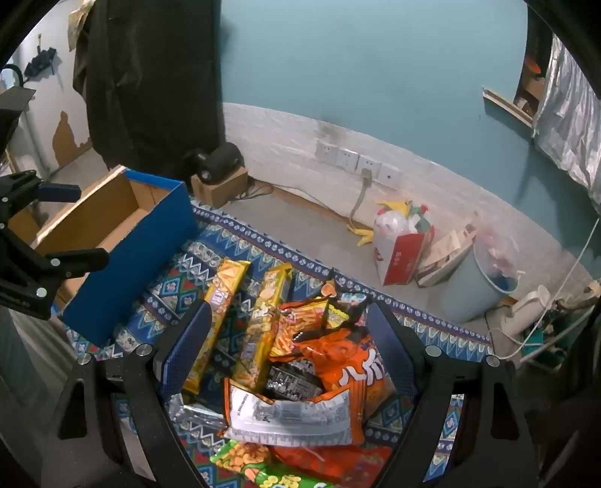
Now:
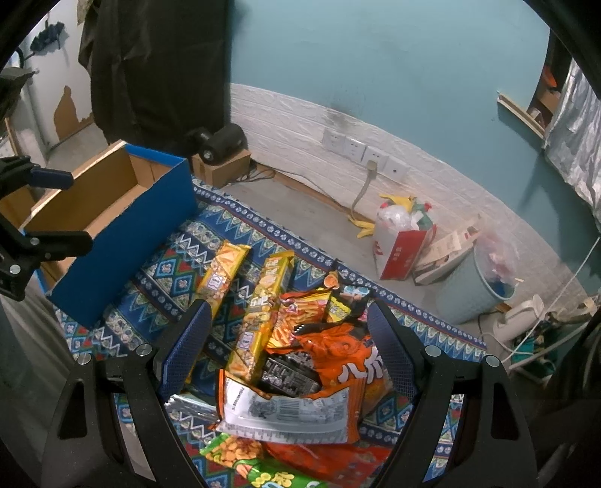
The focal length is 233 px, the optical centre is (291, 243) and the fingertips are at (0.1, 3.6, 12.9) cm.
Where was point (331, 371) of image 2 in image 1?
[332, 375]
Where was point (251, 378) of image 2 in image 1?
[255, 386]
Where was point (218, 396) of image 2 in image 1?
[224, 404]
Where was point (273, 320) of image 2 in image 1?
[274, 330]
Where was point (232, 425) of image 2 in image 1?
[239, 430]
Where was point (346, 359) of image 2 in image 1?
[345, 362]
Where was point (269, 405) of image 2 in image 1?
[272, 410]
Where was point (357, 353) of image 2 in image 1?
[355, 356]
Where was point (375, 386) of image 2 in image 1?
[376, 388]
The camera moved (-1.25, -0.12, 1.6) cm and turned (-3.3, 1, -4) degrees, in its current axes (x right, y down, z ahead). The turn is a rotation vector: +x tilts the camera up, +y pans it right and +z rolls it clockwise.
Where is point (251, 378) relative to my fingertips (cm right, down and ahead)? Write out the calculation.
Same point in image 1: (255, 386)
Lens distortion: too large to triangulate
Depth ≈ 23.1 cm
Right of the camera ≈ -4.5 cm
Down from the camera ≈ 15.5 cm
From the fingertips = (right, down, depth) - fingertips = (-4.5, 15.5, 23.1) - (0.1, 3.6, 12.9) = (-4.6, 11.9, 10.2) cm
Would the fingertips close on that exact spot? no
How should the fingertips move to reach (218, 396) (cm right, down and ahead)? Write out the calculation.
Same point in image 1: (224, 404)
Lens distortion: too large to triangulate
Depth ≈ 19.4 cm
Right of the camera ≈ -7.6 cm
Down from the camera ≈ 15.9 cm
From the fingertips = (right, down, depth) - fingertips = (-7.6, 15.9, 19.4) - (0.1, 3.6, 12.9) = (-7.7, 12.3, 6.5) cm
Would the fingertips close on that exact spot? no
